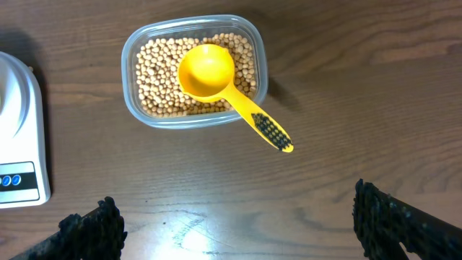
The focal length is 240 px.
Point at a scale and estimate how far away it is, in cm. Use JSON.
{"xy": [24, 185], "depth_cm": 31.6}
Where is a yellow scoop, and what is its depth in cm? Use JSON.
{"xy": [206, 69], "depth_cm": 26.9}
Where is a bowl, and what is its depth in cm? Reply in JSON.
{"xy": [199, 27], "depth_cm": 26.5}
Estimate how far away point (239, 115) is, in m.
0.253
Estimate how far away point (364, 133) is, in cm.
31.5
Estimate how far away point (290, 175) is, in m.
0.317
